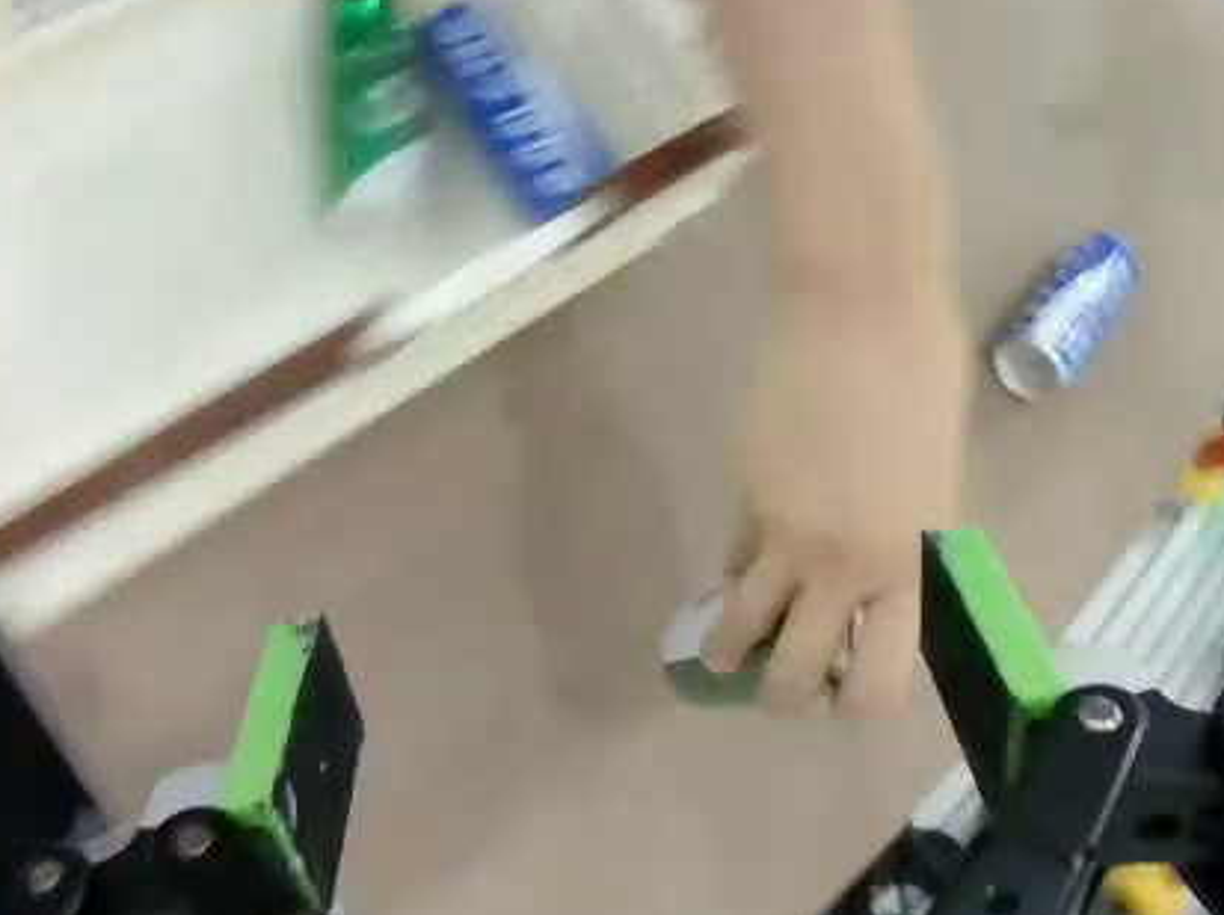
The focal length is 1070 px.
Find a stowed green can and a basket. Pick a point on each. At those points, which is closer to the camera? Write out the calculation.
Stowed green can: at (380, 105), depth ≈ 50.3 cm
Basket: at (4, 25), depth ≈ 43.9 cm
Comparison: 43.9 < 50.3
Answer: basket
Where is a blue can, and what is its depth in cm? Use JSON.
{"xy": [1071, 312], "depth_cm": 64.1}
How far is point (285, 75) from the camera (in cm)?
52.4
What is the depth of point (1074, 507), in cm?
65.2
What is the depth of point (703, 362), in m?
0.573
